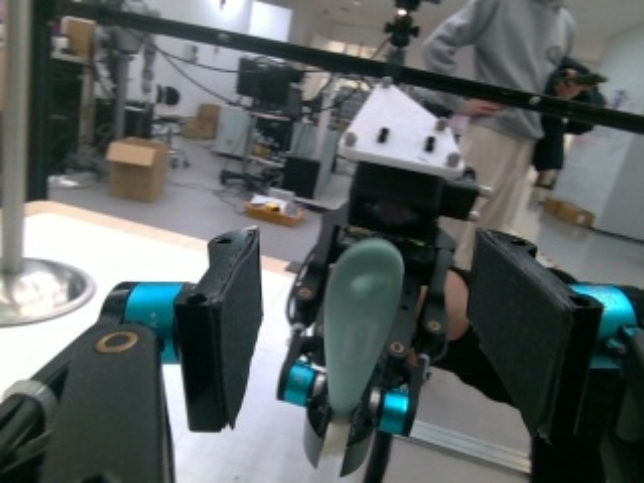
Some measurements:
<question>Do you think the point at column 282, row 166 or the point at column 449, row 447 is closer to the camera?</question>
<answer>The point at column 449, row 447.</answer>
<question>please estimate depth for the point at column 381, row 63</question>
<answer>~107.1 centimetres.</answer>
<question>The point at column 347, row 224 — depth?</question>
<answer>~22.0 centimetres.</answer>
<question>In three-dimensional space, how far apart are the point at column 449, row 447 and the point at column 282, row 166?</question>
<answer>~335.4 centimetres.</answer>
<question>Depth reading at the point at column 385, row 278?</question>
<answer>~10.9 centimetres.</answer>
